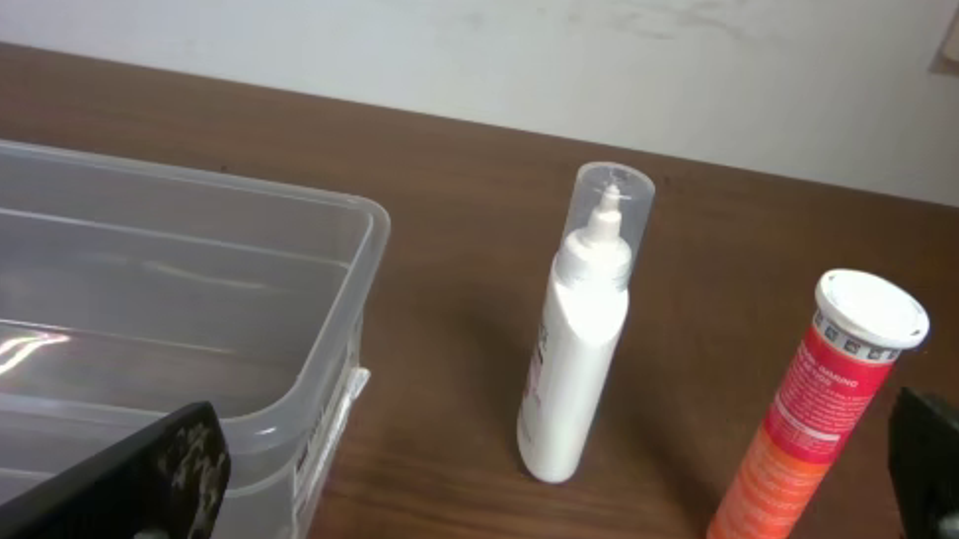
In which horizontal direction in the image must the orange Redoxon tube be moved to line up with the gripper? left
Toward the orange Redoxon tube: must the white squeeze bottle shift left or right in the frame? right
